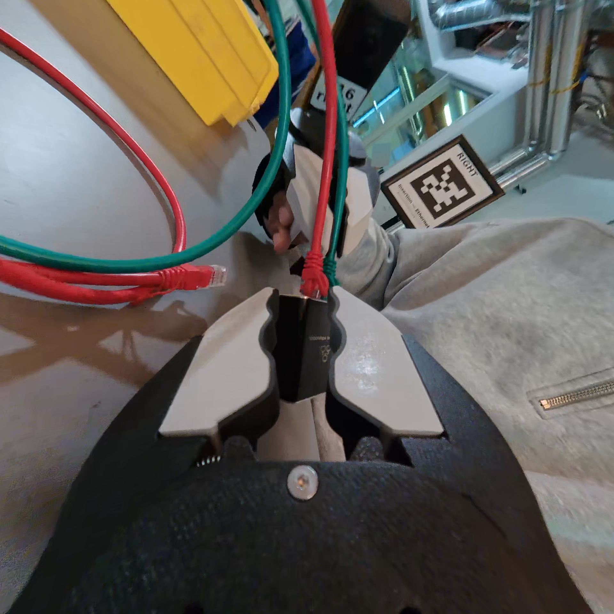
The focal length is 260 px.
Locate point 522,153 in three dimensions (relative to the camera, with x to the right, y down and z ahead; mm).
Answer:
(2157, -1540, 2576)

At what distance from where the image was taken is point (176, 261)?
0.109m

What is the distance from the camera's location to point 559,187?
2.403 m

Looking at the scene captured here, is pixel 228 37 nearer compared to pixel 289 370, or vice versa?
pixel 289 370

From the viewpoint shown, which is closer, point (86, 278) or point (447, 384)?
point (447, 384)

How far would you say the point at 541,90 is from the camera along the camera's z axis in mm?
2164

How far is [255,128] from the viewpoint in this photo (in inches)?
21.04

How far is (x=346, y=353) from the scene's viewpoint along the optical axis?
85 millimetres

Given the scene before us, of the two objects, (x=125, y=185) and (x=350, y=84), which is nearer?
(x=125, y=185)

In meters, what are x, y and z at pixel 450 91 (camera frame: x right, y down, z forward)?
(1.883, -2.827, 3.381)

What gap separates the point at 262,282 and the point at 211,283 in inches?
3.82

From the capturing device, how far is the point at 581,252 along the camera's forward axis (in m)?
0.274

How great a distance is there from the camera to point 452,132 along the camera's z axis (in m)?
2.622

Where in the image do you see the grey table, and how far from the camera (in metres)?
(66,166), 0.131 metres

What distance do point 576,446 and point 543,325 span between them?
10.2 centimetres

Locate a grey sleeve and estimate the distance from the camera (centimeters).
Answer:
(498,332), 25.8 centimeters

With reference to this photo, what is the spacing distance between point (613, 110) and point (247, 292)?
3687 mm

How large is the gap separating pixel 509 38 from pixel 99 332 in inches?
175.52

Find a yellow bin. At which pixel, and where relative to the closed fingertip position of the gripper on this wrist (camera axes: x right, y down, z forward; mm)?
(206,56), offset (-104, -253, 125)

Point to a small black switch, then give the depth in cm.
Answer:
(299, 349), 13.5 cm

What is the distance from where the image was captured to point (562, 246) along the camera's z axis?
0.943 ft

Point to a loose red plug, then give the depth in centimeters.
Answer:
(206,275), 14.1 centimeters

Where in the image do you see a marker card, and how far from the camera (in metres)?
[442, 186], 0.842 metres
